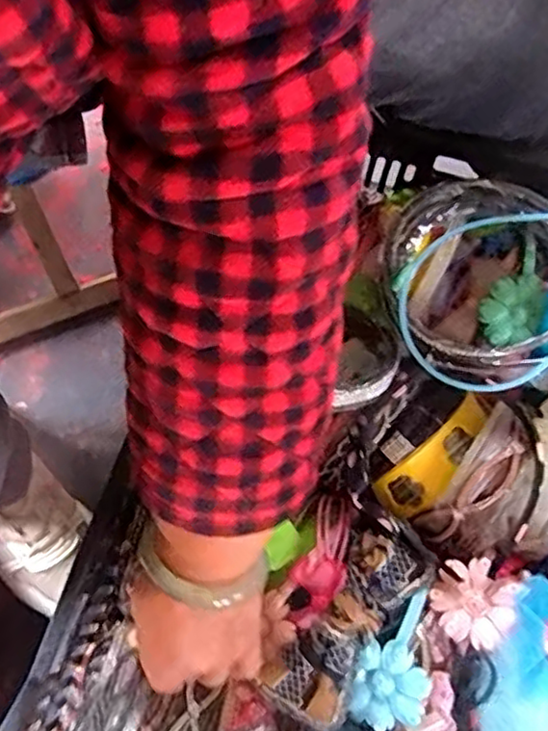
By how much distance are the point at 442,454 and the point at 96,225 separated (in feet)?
1.574

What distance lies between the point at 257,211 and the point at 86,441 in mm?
472

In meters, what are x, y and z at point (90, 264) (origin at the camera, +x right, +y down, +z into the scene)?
(-0.214, -0.117, 0.739)

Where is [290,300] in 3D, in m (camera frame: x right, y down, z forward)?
(0.006, -0.025, 0.256)

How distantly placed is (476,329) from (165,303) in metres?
0.322

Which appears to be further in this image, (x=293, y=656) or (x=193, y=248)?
(x=293, y=656)

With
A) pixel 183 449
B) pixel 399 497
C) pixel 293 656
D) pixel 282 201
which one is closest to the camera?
pixel 282 201

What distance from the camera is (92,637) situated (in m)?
0.468

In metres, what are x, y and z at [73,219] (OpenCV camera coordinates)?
(-0.237, -0.173, 0.751)

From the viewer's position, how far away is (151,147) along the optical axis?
0.229m

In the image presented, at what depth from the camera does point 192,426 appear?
0.295 meters

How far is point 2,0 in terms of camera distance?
15.7 centimetres

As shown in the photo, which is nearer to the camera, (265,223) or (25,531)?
(265,223)

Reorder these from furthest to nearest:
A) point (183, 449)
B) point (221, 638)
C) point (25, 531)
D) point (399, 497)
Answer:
point (25, 531) → point (399, 497) → point (221, 638) → point (183, 449)

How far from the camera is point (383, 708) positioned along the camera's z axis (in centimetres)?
42.9

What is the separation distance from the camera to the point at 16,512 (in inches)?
21.78

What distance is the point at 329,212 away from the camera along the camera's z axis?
240 millimetres

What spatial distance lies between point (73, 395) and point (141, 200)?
0.452 meters

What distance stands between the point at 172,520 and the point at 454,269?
34.3 centimetres

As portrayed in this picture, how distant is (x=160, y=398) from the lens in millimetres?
296

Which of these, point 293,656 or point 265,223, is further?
point 293,656

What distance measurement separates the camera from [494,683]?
417mm

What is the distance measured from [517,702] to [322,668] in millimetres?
116
